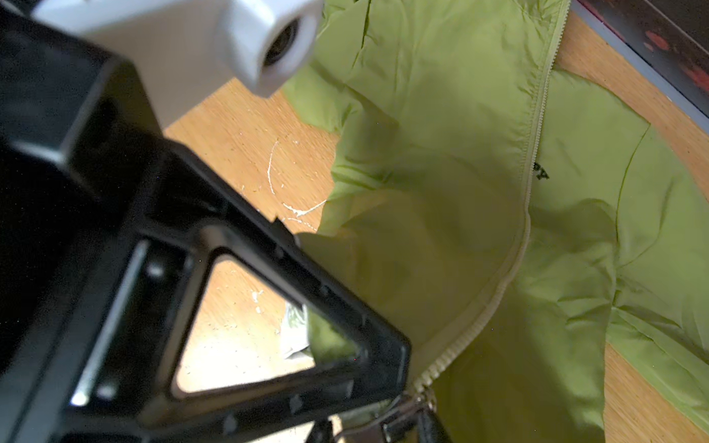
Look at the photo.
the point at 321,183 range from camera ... 41.7 centimetres
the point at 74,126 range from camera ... 4.7 centimetres
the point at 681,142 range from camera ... 40.2 centimetres
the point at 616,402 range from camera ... 33.2 centimetres
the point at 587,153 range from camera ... 38.3 centimetres
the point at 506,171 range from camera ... 36.3 centimetres
